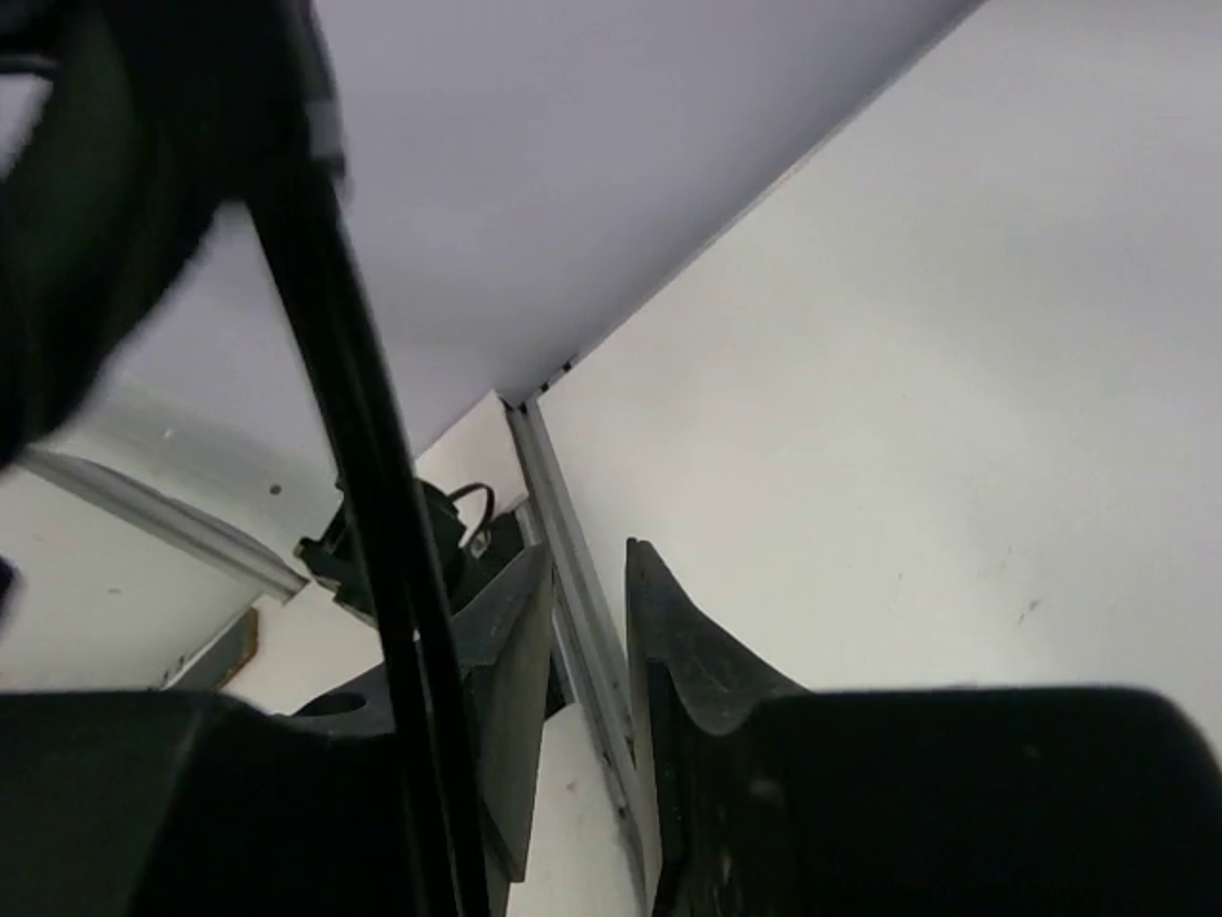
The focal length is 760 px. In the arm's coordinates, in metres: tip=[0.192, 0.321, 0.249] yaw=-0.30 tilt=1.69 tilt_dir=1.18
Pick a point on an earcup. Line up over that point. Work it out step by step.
Earcup: at (73, 304)
Going straight down, the gripper lands at: (980, 894)
Gap right in the image ≈ -0.023 m
Gap up in the image ≈ -0.003 m
Image right, in the arm's axes = (cos(yaw), sin(yaw)) = (cos(-0.30), sin(-0.30)) = (0.955, -0.296)
Image up, in the arm's axes = (-sin(yaw), cos(yaw)) = (0.296, 0.955)
Move = gap right × image right + gap up × image up = -0.023 × (0.955, -0.296) + (-0.003) × (0.296, 0.955) = (-0.023, 0.004) m
New position = tip + move = (0.192, 0.321) + (-0.023, 0.004) = (0.169, 0.325) m
Length of the move = √((-0.023)² + 0.004²) = 0.023 m
Lined up already (within 0.02 m)? 0.023 ≥ 0.02, so no
